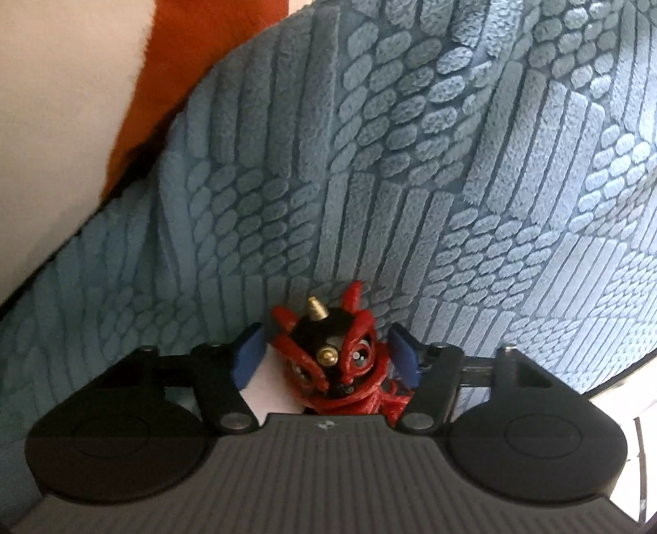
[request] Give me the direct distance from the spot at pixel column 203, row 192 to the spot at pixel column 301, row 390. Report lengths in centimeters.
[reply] ~10.0 cm
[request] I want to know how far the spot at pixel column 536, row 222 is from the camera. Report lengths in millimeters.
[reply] ~110 mm
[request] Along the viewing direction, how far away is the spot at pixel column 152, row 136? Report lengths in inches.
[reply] ~3.4 in
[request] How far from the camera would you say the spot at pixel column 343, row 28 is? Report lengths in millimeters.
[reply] ~71 mm
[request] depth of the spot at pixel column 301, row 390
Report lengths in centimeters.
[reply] ~14.1 cm
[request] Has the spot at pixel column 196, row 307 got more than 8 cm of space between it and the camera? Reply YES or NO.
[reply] YES
